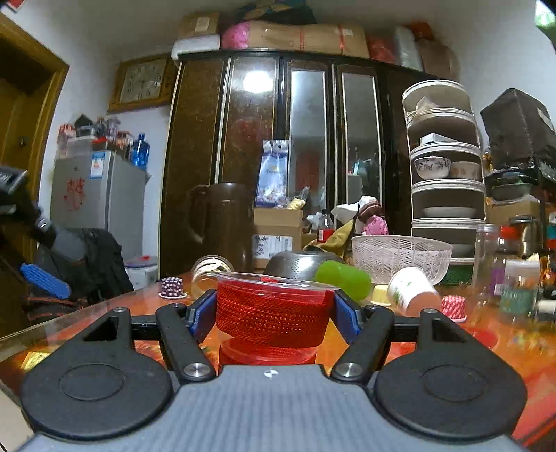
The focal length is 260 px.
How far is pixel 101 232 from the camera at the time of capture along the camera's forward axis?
3.388 ft

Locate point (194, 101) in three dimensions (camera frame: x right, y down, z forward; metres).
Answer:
(-0.458, -0.749, 1.304)

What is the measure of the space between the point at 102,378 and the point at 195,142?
142.2 cm

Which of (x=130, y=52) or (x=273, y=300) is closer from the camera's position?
(x=273, y=300)

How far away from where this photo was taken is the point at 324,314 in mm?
112

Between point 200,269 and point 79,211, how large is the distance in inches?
52.14

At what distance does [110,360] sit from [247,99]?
1486mm

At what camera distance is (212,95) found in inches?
51.44

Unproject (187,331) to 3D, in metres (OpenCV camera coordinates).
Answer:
(-0.028, 0.033, 0.077)

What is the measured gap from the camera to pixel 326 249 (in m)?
0.78

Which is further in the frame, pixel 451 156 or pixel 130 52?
pixel 130 52

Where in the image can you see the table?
(524, 366)

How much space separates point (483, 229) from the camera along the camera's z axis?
1.228ft

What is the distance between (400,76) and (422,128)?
1.06m

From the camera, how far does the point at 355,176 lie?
1.32m

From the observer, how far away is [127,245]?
1.52 m

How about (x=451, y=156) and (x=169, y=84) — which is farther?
(x=169, y=84)

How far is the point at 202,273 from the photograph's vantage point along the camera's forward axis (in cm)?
37.7
